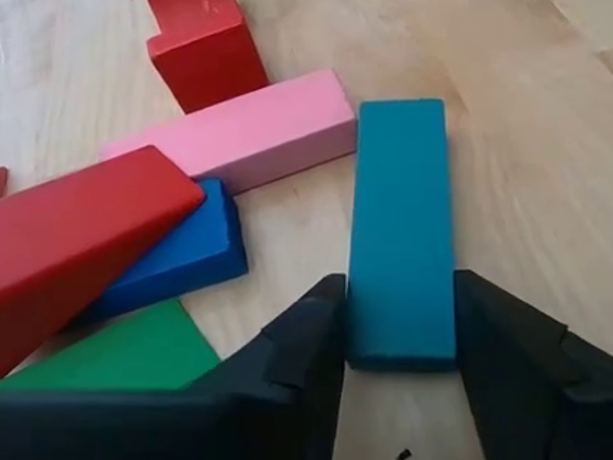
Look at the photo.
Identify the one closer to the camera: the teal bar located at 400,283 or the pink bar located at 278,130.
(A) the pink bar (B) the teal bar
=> (B) the teal bar
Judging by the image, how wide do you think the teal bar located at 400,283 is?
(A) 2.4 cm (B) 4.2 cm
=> (A) 2.4 cm
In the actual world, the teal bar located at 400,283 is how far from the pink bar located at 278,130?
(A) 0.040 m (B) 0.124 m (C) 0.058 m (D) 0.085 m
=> (C) 0.058 m
